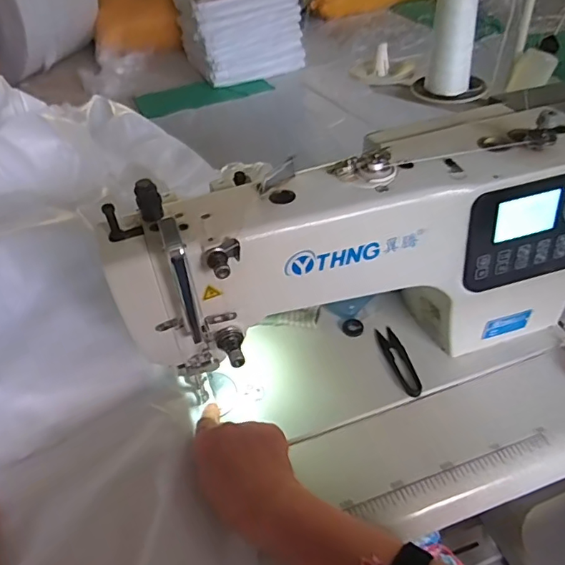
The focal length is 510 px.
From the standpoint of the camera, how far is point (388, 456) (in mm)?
497

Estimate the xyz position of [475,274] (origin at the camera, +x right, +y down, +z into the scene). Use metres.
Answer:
(0.180, -0.007, 0.479)

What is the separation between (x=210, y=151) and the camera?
2.76 meters

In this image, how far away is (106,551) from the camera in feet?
1.40

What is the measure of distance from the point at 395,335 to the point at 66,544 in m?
0.40

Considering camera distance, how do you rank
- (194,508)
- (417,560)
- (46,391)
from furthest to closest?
1. (46,391)
2. (194,508)
3. (417,560)

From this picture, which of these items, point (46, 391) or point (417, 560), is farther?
point (46, 391)

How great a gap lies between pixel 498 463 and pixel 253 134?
257.2 centimetres

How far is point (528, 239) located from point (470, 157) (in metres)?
0.10

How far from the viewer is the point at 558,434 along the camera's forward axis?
1.647 feet

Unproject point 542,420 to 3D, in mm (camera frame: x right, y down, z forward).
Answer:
(260, 138, 513)

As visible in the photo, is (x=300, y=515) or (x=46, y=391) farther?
(x=46, y=391)

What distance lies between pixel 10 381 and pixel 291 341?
0.986 ft

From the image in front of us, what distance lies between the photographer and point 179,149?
1444 mm

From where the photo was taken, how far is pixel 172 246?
35.6 centimetres

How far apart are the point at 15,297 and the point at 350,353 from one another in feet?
1.25

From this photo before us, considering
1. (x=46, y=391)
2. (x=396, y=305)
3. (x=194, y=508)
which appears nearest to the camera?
(x=194, y=508)

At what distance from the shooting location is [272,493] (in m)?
0.41

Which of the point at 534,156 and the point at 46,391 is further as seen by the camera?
the point at 46,391

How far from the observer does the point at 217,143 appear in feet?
9.25

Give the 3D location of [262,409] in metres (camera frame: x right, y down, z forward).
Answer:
(-0.022, 0.136, 0.548)

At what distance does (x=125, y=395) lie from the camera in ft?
1.83

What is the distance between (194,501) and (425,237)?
30.5cm
